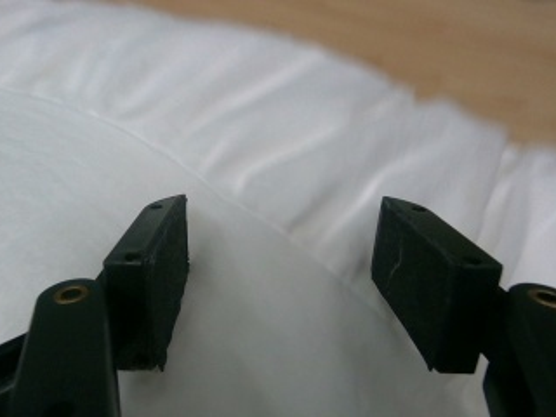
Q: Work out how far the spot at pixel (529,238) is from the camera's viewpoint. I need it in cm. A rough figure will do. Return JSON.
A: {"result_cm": 18}
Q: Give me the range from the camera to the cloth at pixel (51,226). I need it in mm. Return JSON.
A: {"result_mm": 171}
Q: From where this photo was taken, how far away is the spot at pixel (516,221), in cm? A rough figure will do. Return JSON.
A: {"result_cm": 19}
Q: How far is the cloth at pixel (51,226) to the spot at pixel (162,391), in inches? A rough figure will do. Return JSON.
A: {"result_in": 4}
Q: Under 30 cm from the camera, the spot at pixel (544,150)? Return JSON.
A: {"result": true}
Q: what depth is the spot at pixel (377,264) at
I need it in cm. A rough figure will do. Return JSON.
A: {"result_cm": 12}
